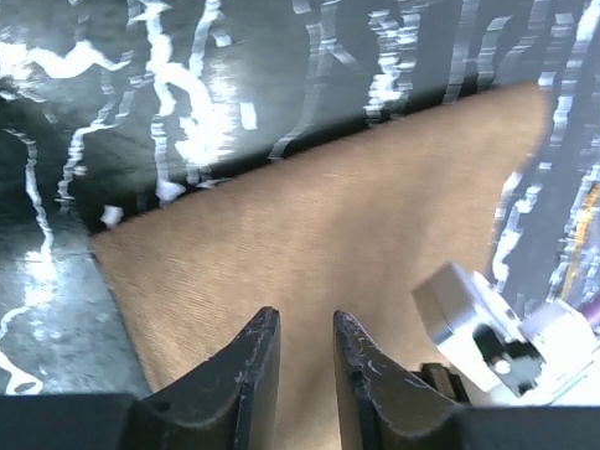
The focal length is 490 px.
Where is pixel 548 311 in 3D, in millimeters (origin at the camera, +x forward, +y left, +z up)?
(166, -88, -31)

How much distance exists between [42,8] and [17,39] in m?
0.010

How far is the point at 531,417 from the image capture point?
0.106ft

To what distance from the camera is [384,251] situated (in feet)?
0.840

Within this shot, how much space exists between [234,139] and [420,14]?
4.17 inches

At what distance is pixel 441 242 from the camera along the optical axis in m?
0.288

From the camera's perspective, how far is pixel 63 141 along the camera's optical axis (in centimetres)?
14.4

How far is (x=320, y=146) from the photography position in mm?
206

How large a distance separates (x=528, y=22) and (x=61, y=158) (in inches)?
10.05

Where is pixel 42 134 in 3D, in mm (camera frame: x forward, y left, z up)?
(140, 73, 25)

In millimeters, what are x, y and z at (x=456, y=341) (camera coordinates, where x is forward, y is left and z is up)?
(172, -57, -42)

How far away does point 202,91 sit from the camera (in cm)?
16.6

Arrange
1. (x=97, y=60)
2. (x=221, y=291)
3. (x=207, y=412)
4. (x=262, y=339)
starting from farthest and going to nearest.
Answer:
(x=221, y=291) > (x=97, y=60) > (x=262, y=339) > (x=207, y=412)

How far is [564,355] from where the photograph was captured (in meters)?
0.165

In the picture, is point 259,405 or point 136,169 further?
point 136,169

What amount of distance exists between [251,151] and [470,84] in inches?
5.54

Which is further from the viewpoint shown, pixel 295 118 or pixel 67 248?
pixel 295 118

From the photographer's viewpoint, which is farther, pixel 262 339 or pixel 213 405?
pixel 262 339

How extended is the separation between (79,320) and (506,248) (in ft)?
1.019

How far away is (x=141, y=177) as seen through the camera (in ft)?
0.534

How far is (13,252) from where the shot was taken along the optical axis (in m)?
0.145

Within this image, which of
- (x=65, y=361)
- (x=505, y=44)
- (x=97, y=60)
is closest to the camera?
(x=97, y=60)

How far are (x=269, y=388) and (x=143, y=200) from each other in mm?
87
